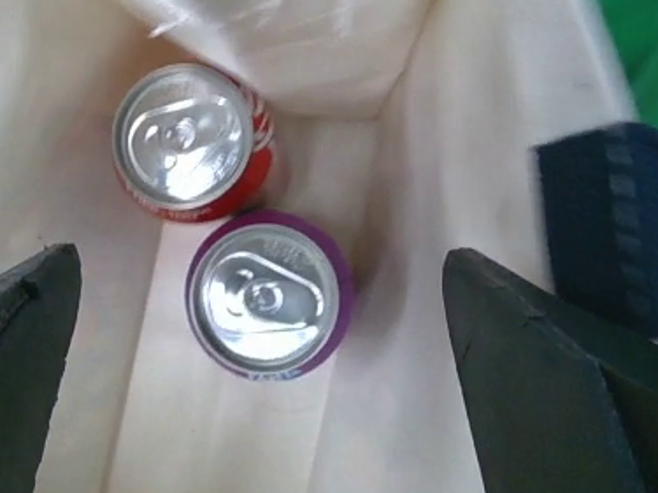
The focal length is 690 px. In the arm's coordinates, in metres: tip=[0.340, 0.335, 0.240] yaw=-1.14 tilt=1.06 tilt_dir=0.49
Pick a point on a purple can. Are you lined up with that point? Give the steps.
Purple can: at (267, 293)
Spot straight below the gripper: (295, 281)
Gap right in the image ≈ -0.010 m
Gap up in the image ≈ -0.004 m
Image right, in the arm's axes = (cos(yaw), sin(yaw)) = (cos(-1.14), sin(-1.14)) = (0.418, -0.909)
Image up, in the arm's axes = (-sin(yaw), cos(yaw)) = (0.909, 0.418)
Move = gap right * image right + gap up * image up = -0.010 * (0.418, -0.909) + (-0.004) * (0.909, 0.418) = (-0.008, 0.007) m
Target = tip + move = (0.340, 0.335) + (-0.008, 0.007) = (0.332, 0.342) m
Length of the move = sqrt((-0.008)^2 + 0.007^2) = 0.011 m
Lined up (within 0.02 m)? 0.011 < 0.02, so yes
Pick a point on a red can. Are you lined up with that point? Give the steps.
Red can: at (185, 142)
Spot straight below the gripper: (295, 281)
Gap right in the image ≈ -0.041 m
Gap up in the image ≈ 0.051 m
Image right, in the arm's axes = (cos(yaw), sin(yaw)) = (cos(-1.14), sin(-1.14)) = (0.418, -0.909)
Image up, in the arm's axes = (-sin(yaw), cos(yaw)) = (0.909, 0.418)
Move = gap right * image right + gap up * image up = -0.041 * (0.418, -0.909) + 0.051 * (0.909, 0.418) = (0.029, 0.059) m
Target = tip + move = (0.340, 0.335) + (0.029, 0.059) = (0.369, 0.394) m
Length of the move = sqrt(0.029^2 + 0.059^2) = 0.066 m
Lined up (within 0.02 m)? 0.066 >= 0.02, so no
